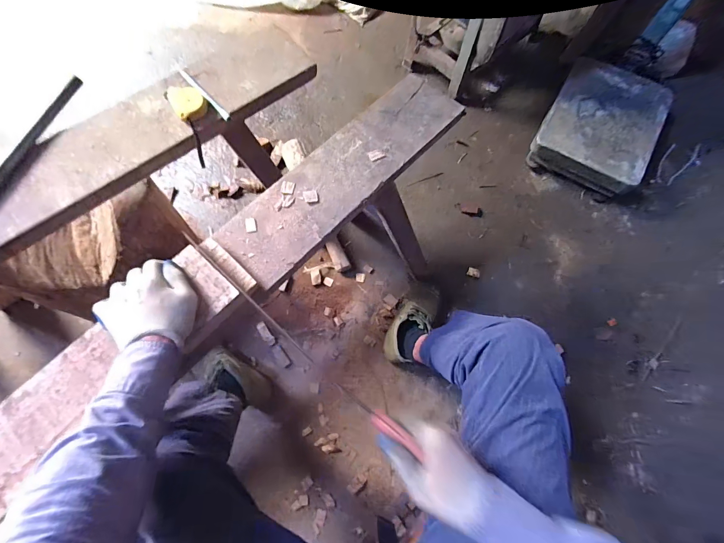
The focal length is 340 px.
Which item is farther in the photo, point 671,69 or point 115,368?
point 671,69

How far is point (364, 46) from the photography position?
131.3 cm

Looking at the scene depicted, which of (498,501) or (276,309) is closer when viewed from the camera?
(498,501)

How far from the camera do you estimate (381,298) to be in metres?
0.974

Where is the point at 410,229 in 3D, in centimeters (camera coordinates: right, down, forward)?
(11.2, -9.7, 78.2)

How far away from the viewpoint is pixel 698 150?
1212 millimetres

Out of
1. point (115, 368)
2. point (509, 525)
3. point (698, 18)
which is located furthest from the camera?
point (698, 18)

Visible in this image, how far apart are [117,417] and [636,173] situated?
4.229 ft

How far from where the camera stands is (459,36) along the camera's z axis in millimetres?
1200

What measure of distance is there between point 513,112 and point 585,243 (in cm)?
52.9

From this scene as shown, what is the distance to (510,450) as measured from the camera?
0.422 m

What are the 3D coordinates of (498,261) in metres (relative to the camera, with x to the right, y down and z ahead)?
(0.423, -0.032, 1.048)

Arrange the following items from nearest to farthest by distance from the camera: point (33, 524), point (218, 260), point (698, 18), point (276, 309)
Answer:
point (33, 524)
point (218, 260)
point (276, 309)
point (698, 18)

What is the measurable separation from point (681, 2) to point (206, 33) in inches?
63.31

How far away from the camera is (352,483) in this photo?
0.816 m

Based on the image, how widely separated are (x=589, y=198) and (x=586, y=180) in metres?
0.064

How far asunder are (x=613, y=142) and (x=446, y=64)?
1.918 ft

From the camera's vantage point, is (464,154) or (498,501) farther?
(464,154)

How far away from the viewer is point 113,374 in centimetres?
36.9

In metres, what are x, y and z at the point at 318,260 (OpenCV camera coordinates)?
(-0.131, -0.033, 1.004)

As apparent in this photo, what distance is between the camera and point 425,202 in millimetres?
1114

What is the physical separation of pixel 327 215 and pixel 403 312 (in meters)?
0.400

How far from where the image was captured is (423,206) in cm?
111.5
